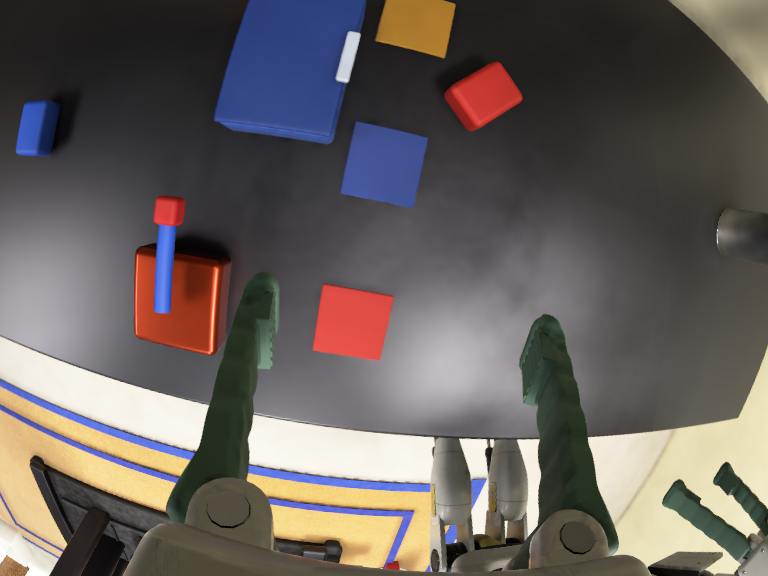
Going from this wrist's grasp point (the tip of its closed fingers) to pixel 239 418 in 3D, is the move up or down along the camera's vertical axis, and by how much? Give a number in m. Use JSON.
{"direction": "down", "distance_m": 0.019}

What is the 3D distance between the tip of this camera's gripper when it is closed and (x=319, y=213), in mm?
276

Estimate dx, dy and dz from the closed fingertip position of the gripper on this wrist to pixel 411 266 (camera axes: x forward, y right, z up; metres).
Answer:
(0.268, 0.024, 0.044)

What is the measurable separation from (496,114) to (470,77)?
53mm

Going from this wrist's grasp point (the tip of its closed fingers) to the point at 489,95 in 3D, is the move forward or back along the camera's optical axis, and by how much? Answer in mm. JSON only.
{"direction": "forward", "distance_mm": 188}

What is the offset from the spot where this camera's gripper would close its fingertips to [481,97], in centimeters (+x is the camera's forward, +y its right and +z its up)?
(18.8, 10.2, 23.6)

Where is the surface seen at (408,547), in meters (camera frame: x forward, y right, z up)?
(1.852, 0.155, -1.638)

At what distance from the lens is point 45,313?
1.285 feet

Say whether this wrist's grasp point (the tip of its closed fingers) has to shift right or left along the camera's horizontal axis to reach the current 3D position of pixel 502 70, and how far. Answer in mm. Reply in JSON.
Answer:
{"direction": "right", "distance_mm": 131}

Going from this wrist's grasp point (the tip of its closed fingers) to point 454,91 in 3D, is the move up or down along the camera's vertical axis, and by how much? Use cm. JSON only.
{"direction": "up", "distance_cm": 24.0}

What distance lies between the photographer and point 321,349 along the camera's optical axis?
1.480 feet

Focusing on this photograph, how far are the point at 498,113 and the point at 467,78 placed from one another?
0.180ft

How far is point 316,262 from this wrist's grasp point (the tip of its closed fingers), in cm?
27.4

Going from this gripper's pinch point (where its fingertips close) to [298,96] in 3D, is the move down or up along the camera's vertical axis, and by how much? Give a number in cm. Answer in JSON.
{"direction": "up", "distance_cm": 21.3}

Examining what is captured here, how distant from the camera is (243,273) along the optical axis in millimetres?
421

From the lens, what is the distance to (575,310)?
489 millimetres

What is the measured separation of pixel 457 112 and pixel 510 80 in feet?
0.258

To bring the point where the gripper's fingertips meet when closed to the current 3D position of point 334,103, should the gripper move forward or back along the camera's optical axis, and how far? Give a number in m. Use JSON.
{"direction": "forward", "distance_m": 0.155}

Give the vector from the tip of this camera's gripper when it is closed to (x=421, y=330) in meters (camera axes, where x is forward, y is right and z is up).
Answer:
(0.290, 0.039, -0.039)

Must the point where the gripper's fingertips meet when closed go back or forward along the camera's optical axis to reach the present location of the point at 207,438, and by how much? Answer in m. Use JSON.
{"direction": "back", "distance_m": 0.098}
